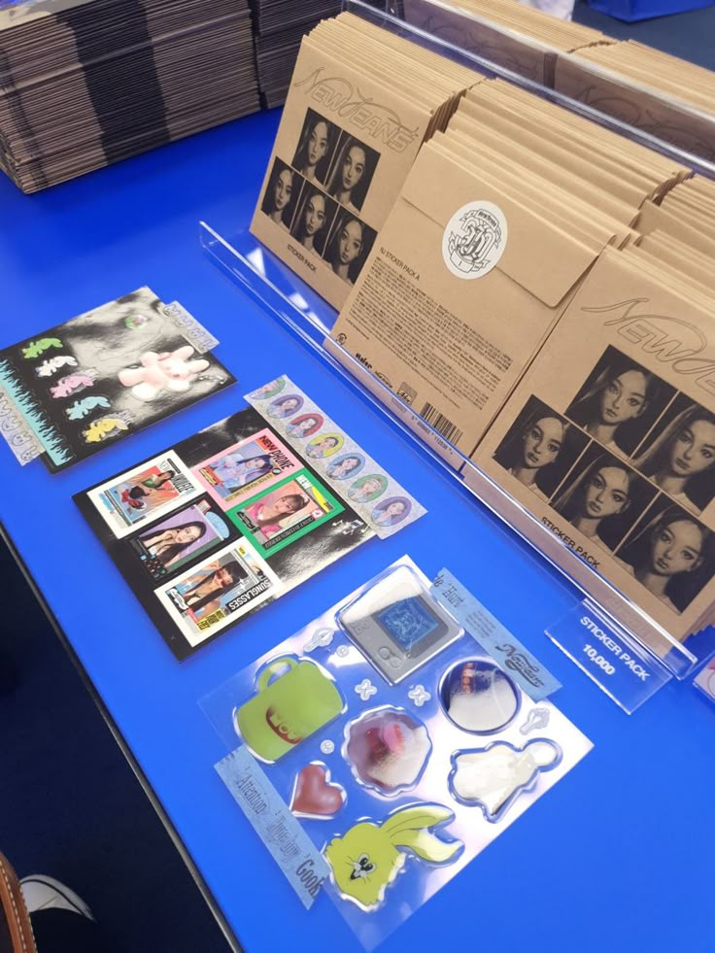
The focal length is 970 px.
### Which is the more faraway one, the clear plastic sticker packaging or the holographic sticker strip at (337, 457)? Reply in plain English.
From the camera's viewpoint, the farther of the clear plastic sticker packaging and the holographic sticker strip at (337, 457) is the holographic sticker strip.

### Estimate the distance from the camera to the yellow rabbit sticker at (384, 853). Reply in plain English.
In camera coordinates, the yellow rabbit sticker at (384, 853) has a depth of 44.9 cm.

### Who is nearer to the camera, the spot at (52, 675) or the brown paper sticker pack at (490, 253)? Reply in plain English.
Comparing the spot at (52, 675) and the brown paper sticker pack at (490, 253), the smaller distance from the camera belongs to the brown paper sticker pack at (490, 253).

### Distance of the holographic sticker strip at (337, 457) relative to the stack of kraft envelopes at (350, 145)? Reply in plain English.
Going straight from the stack of kraft envelopes at (350, 145) to the holographic sticker strip at (337, 457) covers 19.7 cm.

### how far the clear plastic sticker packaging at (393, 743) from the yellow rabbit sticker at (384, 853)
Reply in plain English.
The Euclidean distance from the clear plastic sticker packaging at (393, 743) to the yellow rabbit sticker at (384, 853) measures 5.2 cm.

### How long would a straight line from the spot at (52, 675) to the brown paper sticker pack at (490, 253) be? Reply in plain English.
From the spot at (52, 675) to the brown paper sticker pack at (490, 253) it is 52.2 cm.

